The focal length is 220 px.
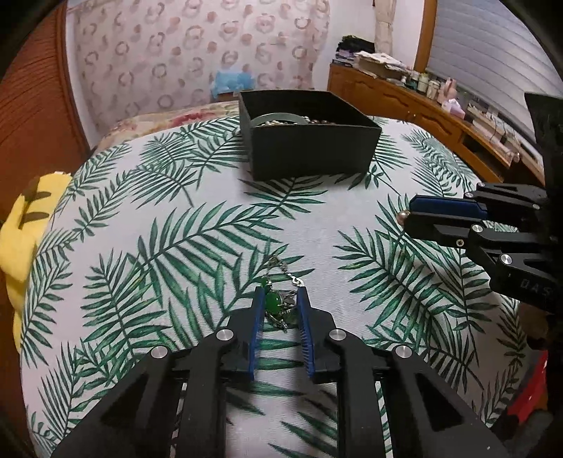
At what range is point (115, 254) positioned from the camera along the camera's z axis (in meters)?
0.142

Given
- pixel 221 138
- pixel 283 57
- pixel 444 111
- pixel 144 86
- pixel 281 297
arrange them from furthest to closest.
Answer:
pixel 283 57
pixel 144 86
pixel 444 111
pixel 221 138
pixel 281 297

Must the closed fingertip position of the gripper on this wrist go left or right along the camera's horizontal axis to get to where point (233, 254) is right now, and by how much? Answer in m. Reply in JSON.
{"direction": "left", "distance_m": 0.033}

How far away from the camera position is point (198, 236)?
0.516 feet

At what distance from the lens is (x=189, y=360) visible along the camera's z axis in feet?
0.222

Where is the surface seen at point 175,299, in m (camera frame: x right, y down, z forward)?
(-0.069, 0.039, 0.126)

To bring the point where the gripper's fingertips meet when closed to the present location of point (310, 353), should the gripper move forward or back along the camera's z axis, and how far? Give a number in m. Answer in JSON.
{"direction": "back", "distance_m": 0.057}

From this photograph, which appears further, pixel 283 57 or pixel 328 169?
pixel 283 57

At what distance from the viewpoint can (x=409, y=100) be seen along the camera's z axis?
105.3cm

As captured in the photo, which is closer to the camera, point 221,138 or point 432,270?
point 432,270

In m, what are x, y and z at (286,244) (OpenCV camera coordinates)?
(0.004, 0.004, 0.157)

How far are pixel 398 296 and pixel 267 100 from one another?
0.266 meters

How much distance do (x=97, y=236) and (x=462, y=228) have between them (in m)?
0.288

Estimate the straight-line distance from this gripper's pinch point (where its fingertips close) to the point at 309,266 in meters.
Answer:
0.031

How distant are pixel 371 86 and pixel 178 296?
75.16 inches

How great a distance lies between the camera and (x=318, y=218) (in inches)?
6.88

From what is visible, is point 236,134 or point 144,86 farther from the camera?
point 144,86

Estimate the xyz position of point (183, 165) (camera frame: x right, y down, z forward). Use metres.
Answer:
(-0.109, -0.082, 0.214)

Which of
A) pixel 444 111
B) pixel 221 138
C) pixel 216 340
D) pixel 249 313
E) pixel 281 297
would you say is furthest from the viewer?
pixel 444 111

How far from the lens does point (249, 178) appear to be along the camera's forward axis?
0.661ft

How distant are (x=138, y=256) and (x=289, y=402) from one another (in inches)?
5.77

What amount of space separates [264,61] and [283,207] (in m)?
2.069

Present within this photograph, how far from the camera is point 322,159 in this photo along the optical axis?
0.635 ft

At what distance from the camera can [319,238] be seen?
0.533ft

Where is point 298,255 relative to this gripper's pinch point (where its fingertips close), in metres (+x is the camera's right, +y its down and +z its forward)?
(0.012, -0.024, 0.022)

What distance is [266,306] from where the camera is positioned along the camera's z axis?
12.4 centimetres

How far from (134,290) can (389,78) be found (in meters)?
1.902
